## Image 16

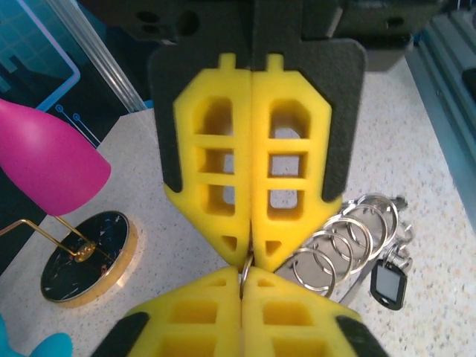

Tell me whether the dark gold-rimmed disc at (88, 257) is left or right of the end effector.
left
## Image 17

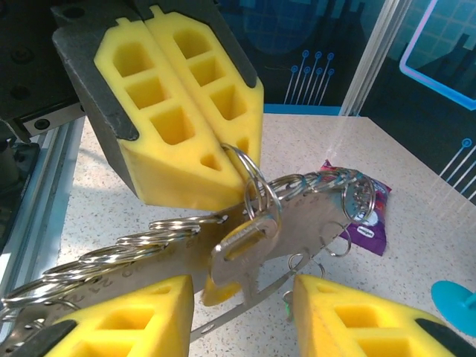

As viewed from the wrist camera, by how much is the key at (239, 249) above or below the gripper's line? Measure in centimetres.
up 1.4
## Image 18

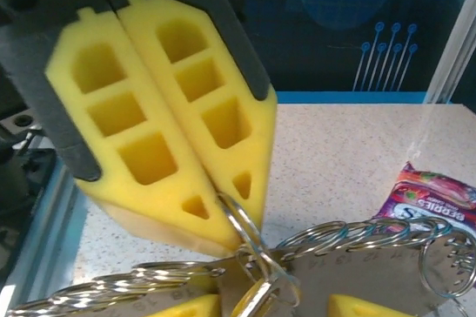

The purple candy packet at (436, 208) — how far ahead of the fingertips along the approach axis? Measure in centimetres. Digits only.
28.7
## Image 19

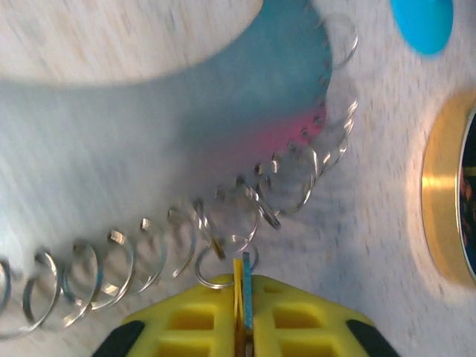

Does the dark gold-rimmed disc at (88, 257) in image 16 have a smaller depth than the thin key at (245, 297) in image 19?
Nope.
